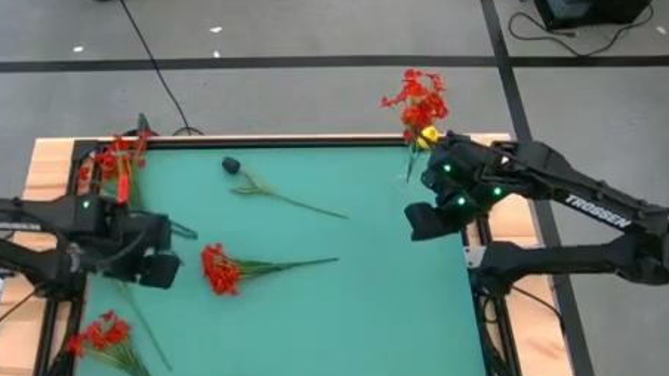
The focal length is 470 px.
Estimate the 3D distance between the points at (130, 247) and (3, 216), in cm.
18.8
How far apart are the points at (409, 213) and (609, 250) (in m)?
0.323
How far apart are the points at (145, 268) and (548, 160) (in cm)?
66.7
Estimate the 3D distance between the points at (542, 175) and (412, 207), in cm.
19.3
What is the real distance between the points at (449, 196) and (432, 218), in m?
0.058
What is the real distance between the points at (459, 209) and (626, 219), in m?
0.222
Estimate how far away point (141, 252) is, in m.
0.857
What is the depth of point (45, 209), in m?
0.696
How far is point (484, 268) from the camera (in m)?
0.920
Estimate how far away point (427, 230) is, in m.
0.757
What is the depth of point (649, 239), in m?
0.654
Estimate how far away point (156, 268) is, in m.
0.837
